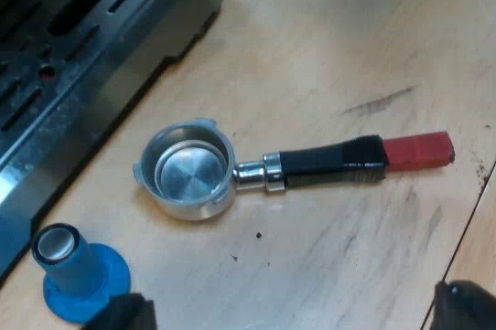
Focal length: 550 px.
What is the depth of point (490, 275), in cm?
36.2
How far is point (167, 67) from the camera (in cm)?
43.3
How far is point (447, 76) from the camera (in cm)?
44.0
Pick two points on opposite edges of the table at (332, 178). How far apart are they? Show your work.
Real span ≈ 24.8 cm
Endpoints: (146, 96), (458, 235)
Span in the image = √((458 - 146)² + (235 - 96)²) = 342 px
